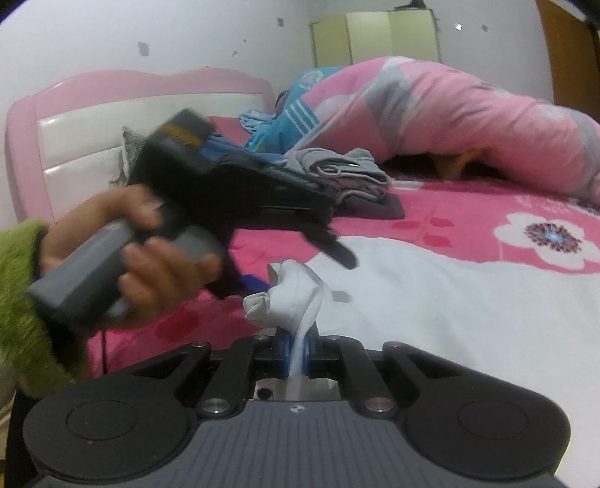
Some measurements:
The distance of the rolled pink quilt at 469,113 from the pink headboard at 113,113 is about 116.4 cm.
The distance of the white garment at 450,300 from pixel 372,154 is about 50.6 cm.
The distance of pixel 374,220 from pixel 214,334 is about 35.3 cm.
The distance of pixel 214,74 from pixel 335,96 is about 97.7 cm.
